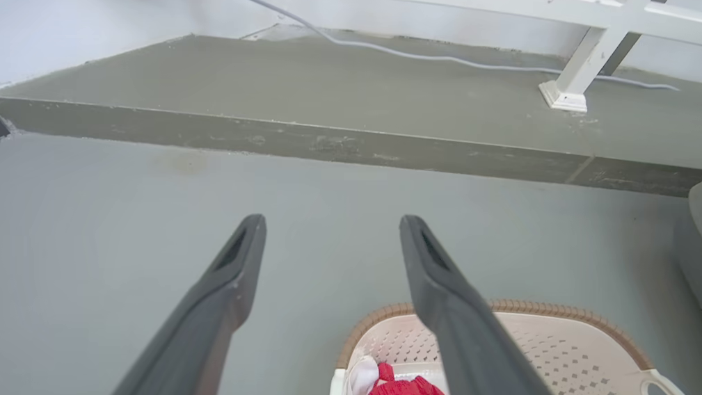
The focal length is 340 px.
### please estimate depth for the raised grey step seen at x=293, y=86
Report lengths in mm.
610mm

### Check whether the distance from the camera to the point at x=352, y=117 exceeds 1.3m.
no

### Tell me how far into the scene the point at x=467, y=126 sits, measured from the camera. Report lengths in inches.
23.5in

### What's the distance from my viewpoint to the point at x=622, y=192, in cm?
65.1cm

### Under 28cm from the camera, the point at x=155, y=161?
no

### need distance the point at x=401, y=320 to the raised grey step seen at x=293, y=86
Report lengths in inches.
18.0in

